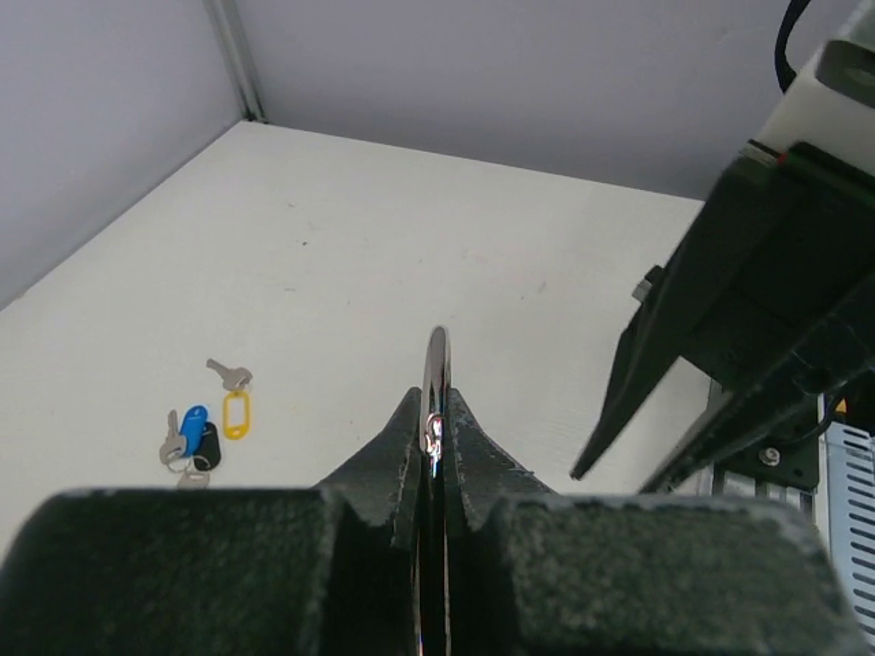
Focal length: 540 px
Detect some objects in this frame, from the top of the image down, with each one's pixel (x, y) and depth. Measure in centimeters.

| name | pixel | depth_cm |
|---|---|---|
| silver key | [233, 379] | 49.0 |
| yellow key tag | [235, 405] | 47.2 |
| blue key fob | [194, 420] | 45.9 |
| silver key | [175, 444] | 44.7 |
| black key fob | [207, 457] | 43.8 |
| silver key | [189, 479] | 42.8 |

